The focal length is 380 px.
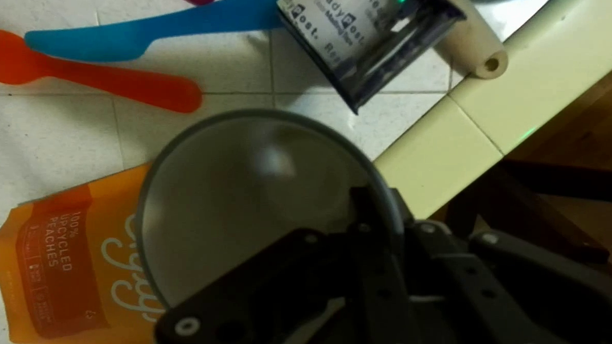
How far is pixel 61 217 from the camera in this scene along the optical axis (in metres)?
0.247

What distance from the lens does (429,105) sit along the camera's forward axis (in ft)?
0.759

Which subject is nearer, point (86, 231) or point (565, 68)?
point (565, 68)

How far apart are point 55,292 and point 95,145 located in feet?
0.320

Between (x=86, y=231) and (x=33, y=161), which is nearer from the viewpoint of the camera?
(x=86, y=231)

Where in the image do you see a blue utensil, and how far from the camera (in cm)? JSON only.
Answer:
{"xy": [142, 29], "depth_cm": 23.2}

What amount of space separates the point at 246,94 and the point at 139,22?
0.077 m

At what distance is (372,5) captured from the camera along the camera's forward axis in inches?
6.67

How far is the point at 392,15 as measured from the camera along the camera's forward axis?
0.547ft

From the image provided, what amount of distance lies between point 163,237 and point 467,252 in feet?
0.408

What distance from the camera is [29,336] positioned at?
0.775ft

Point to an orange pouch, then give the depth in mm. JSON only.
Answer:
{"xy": [65, 267], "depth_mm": 236}

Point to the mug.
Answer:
(240,191)

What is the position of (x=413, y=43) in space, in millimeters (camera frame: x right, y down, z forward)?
(43, -52, 153)

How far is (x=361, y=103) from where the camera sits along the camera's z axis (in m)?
0.159

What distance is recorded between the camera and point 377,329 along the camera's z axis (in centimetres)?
7.5

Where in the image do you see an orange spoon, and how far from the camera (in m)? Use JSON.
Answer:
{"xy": [117, 83], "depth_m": 0.242}

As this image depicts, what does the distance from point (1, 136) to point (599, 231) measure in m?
1.353

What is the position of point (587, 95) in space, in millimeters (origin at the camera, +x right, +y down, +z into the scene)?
(730, -197, 987)

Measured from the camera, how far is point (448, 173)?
0.238 metres

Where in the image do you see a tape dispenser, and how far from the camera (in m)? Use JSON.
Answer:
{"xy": [347, 37], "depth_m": 0.176}

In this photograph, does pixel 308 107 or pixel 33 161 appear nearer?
pixel 308 107
